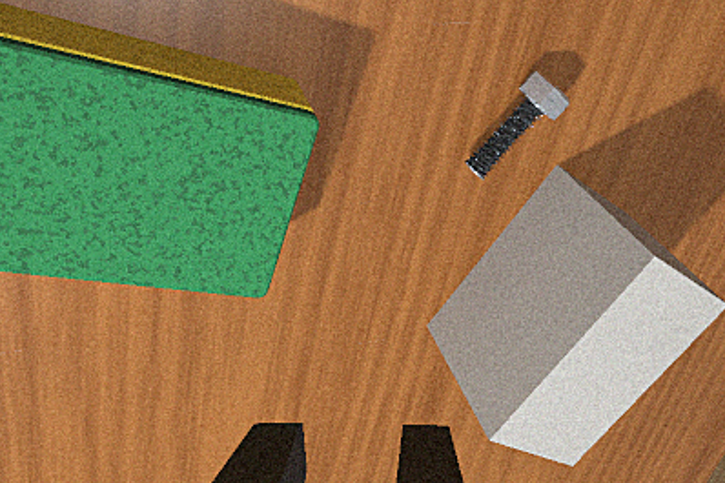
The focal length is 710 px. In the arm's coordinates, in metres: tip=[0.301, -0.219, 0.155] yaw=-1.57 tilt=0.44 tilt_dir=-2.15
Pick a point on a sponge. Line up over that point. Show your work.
Sponge: pixel (88, 152)
Where the gripper would land: (207, 24)
Offset right in the picture: about -0.043 m
Offset up in the picture: about -0.022 m
Picture right, in the arm's axes = (cos(yaw), sin(yaw)) = (cos(-1.57), sin(-1.57)) = (0.001, -1.000)
Picture up, in the arm's axes = (-sin(yaw), cos(yaw)) = (1.000, 0.001)
Move = offset right * picture right + offset up * picture up = -0.043 * (0.001, -1.000) + (-0.022) * (1.000, 0.001) = (-0.022, 0.043) m
New position = tip + move = (0.301, -0.219) + (-0.022, 0.043) = (0.279, -0.176) m
Length of the move = sqrt((-0.022)^2 + 0.043^2) = 0.048 m
Lined up to begin with (within 0.02 m)? 0.048 >= 0.02, so no
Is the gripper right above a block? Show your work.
Block: pixel (567, 321)
Where the gripper would land: (207, 24)
Offset right in the picture: about 0.111 m
Offset up in the picture: about -0.111 m
Picture right, in the arm's axes = (cos(yaw), sin(yaw)) = (cos(-1.57), sin(-1.57)) = (0.001, -1.000)
Picture up, in the arm's axes = (-sin(yaw), cos(yaw)) = (1.000, 0.001)
Move = offset right * picture right + offset up * picture up = 0.111 * (0.001, -1.000) + (-0.111) * (1.000, 0.001) = (-0.111, -0.111) m
New position = tip + move = (0.301, -0.219) + (-0.111, -0.111) = (0.190, -0.330) m
Length of the move = sqrt((-0.111)^2 + (-0.111)^2) = 0.157 m
Lined up (within 0.02 m)? 0.157 >= 0.02, so no
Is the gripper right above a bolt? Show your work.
Bolt: pixel (521, 119)
Where the gripper would land: (207, 24)
Offset right in the picture: about 0.112 m
Offset up in the picture: about -0.047 m
Picture right, in the arm's axes = (cos(yaw), sin(yaw)) = (cos(-1.57), sin(-1.57)) = (0.001, -1.000)
Picture up, in the arm's axes = (-sin(yaw), cos(yaw)) = (1.000, 0.001)
Move = offset right * picture right + offset up * picture up = 0.112 * (0.001, -1.000) + (-0.047) * (1.000, 0.001) = (-0.047, -0.112) m
New position = tip + move = (0.301, -0.219) + (-0.047, -0.112) = (0.254, -0.331) m
Length of the move = sqrt((-0.047)^2 + (-0.112)^2) = 0.121 m
Lined up (within 0.02 m)? 0.121 >= 0.02, so no
